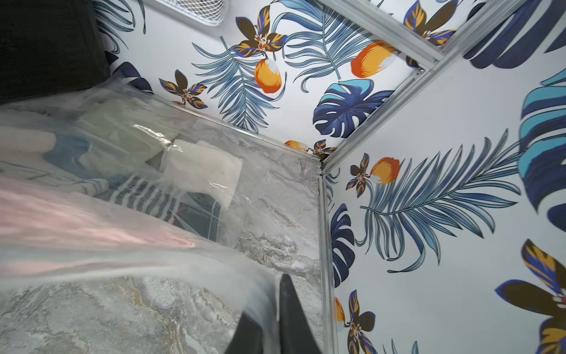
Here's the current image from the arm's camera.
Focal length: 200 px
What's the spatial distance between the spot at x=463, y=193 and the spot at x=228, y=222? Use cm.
46.8 centimeters
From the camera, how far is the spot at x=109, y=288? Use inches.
13.8 inches
